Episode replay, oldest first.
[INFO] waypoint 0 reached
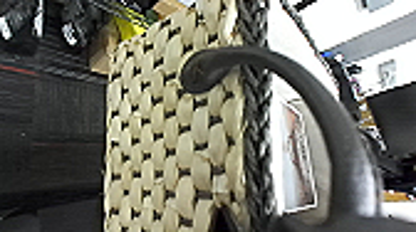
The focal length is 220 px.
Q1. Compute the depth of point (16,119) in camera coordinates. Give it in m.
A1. 0.809

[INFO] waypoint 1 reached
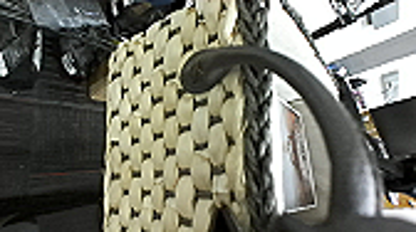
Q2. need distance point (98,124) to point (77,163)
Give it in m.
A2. 0.205

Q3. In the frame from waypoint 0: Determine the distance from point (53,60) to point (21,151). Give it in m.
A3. 0.409

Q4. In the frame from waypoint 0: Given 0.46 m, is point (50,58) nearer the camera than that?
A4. No

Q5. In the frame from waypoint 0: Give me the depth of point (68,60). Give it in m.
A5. 1.009

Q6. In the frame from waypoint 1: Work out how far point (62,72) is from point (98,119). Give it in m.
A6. 0.254

